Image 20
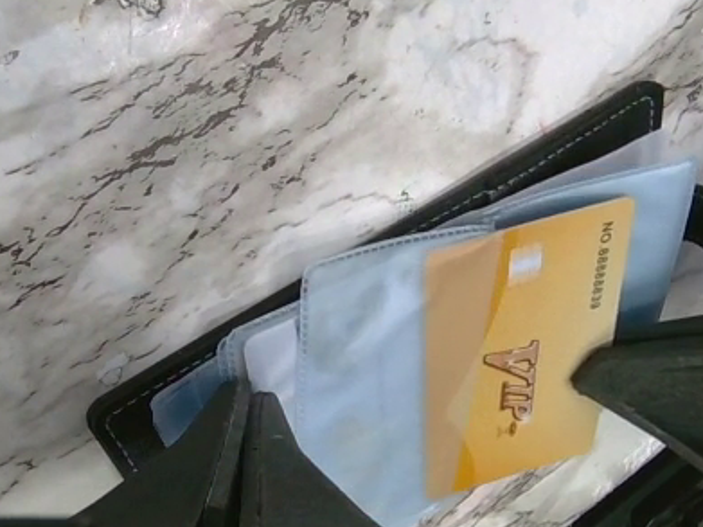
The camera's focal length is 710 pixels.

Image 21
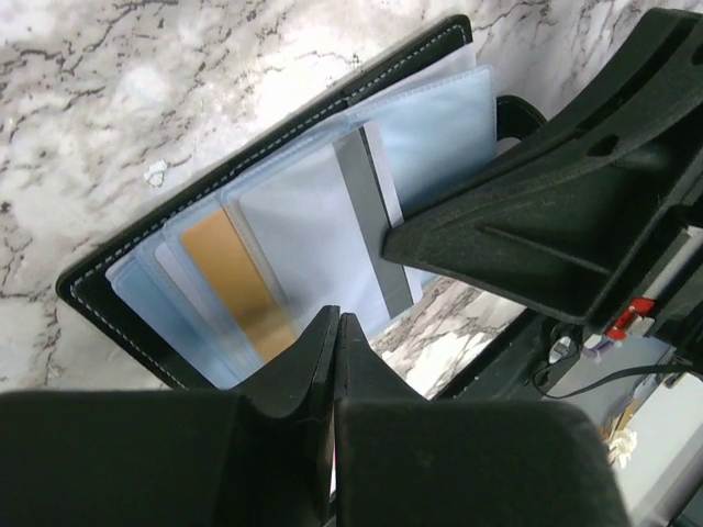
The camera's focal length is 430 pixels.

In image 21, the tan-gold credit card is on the left.
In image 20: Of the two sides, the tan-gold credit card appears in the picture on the right.
